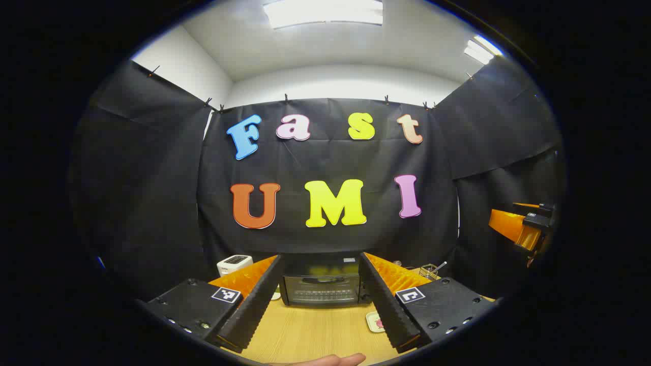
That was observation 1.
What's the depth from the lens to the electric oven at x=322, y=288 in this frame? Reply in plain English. Looks like 44.8 cm.
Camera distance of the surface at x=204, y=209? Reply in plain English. The depth is 75.0 cm.
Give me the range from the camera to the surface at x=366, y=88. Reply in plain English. Estimated at 146.8 cm.
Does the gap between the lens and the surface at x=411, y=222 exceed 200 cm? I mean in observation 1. No.
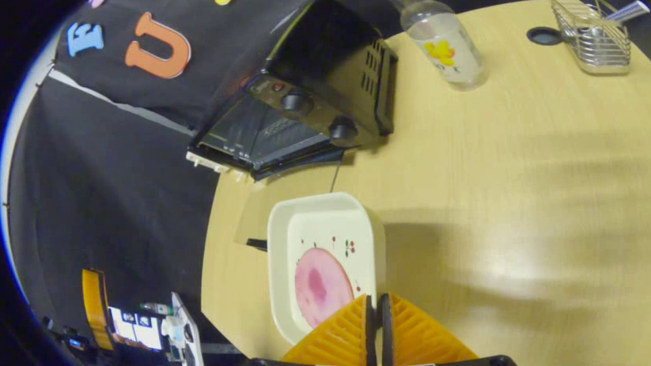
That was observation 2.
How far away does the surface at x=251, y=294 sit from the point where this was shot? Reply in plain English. Estimated at 45.2 cm.
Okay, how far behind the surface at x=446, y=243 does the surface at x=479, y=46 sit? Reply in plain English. Looks like 6.0 cm.
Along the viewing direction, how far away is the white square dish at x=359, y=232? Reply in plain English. The camera is 16.1 cm from the white square dish at x=359, y=232.
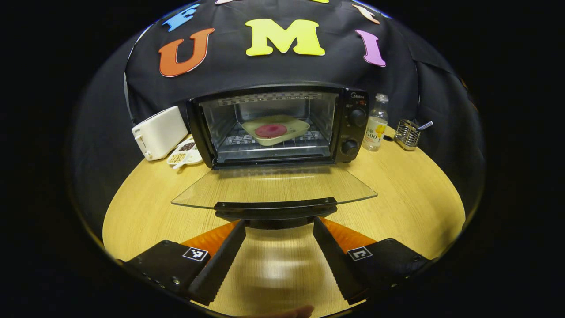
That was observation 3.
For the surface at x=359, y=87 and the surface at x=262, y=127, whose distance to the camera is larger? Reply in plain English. The more distant is the surface at x=359, y=87.
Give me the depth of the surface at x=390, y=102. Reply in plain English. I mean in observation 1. That's 103.8 cm.
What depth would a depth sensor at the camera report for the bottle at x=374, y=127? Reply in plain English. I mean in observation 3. I'd estimate 29.9 cm.
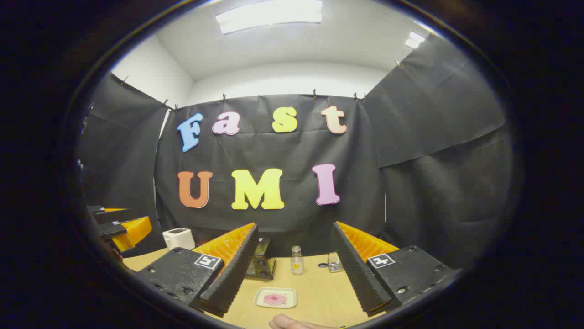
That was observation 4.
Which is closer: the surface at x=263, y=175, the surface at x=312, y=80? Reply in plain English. That would be the surface at x=263, y=175.
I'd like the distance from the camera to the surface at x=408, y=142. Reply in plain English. It's roughly 69.2 cm from the lens.
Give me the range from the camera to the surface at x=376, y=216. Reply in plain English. 87.6 cm from the camera.
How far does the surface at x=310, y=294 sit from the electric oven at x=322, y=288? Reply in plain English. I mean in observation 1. I get 5.6 cm.
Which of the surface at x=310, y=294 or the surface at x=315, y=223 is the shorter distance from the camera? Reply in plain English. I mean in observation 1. The closer one is the surface at x=310, y=294.
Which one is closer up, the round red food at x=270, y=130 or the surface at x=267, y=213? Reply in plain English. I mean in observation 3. Going with the surface at x=267, y=213.
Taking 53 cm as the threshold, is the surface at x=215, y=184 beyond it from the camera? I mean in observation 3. No.
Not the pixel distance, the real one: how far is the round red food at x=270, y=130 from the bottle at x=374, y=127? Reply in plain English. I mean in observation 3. Around 27.0 cm, point to point.
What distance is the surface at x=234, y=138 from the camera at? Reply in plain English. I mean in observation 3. Roughly 32.5 cm from the viewpoint.
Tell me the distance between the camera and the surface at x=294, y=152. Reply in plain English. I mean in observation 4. I'd estimate 102.9 cm.
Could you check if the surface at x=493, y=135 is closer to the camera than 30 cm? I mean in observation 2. Yes.
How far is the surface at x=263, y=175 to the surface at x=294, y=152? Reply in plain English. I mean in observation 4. approx 27.6 cm
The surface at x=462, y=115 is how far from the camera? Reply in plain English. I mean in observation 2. 25.6 cm or so.
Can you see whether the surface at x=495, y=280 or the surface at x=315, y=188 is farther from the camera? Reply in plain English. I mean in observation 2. The surface at x=315, y=188 is more distant.
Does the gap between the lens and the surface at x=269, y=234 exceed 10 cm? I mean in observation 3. Yes.
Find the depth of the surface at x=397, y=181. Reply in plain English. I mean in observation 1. Approximately 88.6 cm.
